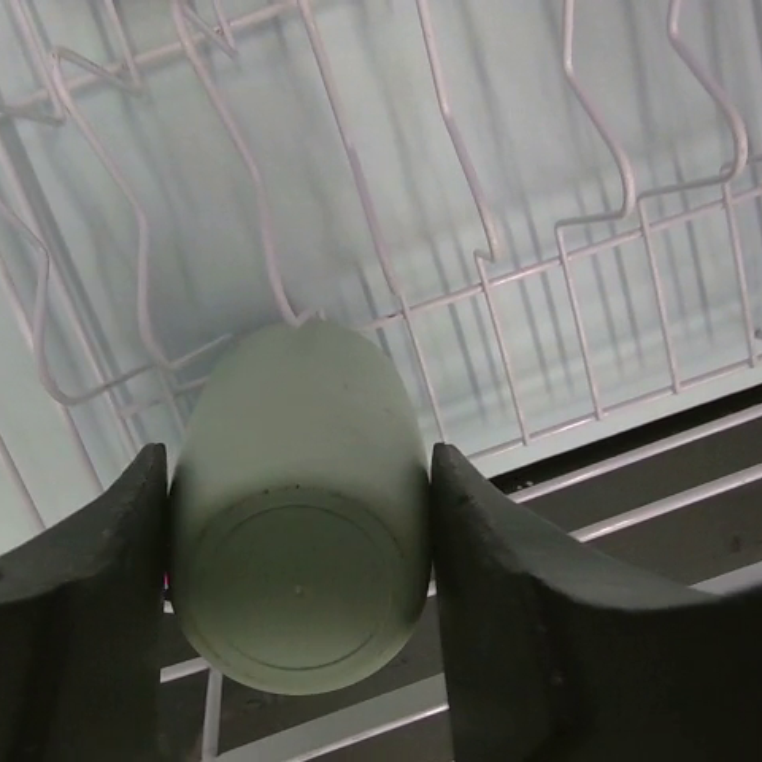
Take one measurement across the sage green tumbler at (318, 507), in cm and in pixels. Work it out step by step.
Actual size ≈ 4.8 cm
Edges: (175, 507), (424, 507)
Size in the image = 424 − 175 = 249 px
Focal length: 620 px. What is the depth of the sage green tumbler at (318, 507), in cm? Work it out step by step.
Depth = focal length × actual size ÷ size in the image = 620 × 4.8 ÷ 249 = 12.0 cm
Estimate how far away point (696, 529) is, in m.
0.263
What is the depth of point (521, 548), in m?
0.084
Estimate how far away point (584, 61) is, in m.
0.230
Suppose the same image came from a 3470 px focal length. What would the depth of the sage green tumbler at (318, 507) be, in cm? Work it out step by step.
Depth = focal length × actual size ÷ size in the image = 3470 × 4.8 ÷ 249 = 66.9 cm
